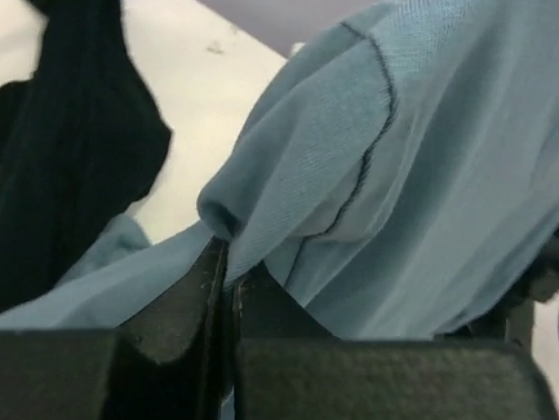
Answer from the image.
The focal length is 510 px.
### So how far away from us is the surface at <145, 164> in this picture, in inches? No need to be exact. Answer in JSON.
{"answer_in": 20}

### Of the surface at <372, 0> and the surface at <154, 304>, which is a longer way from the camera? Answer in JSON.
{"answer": "surface at <372, 0>"}

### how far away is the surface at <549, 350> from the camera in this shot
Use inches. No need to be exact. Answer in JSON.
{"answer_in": 25}

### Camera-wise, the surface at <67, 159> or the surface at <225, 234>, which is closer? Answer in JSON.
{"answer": "surface at <225, 234>"}

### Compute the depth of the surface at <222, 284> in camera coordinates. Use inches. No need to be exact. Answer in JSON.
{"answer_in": 4}

